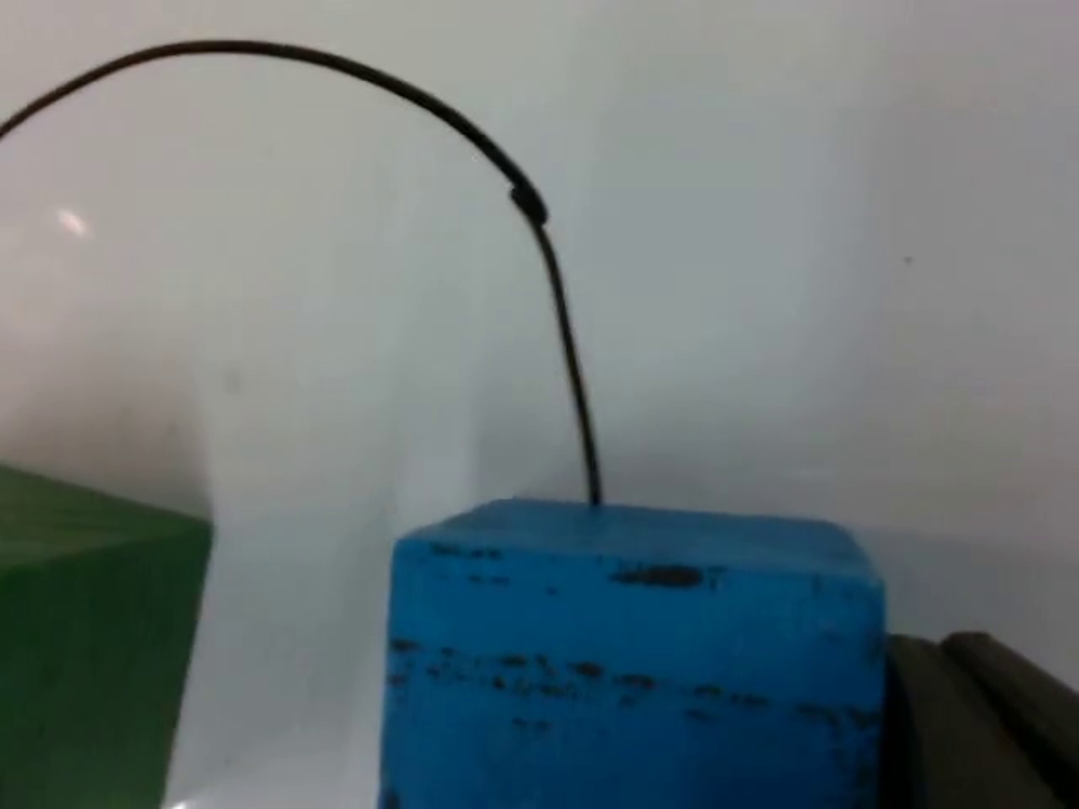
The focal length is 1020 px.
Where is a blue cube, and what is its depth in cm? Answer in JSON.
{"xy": [612, 656], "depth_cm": 10.5}
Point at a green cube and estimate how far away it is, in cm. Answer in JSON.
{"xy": [103, 573], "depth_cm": 14.0}
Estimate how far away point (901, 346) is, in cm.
14.8
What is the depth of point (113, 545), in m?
0.14
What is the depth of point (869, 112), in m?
0.15
